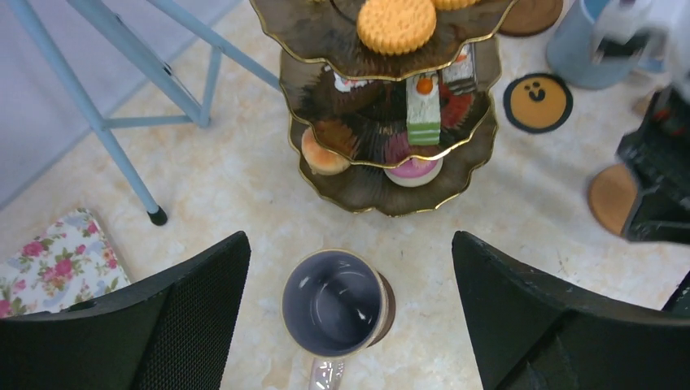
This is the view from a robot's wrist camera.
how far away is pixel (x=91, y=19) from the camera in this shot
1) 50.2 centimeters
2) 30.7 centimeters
2)
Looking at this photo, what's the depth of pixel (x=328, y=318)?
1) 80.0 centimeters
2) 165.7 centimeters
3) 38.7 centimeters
3)
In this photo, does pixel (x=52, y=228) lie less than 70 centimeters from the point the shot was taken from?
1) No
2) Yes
2)
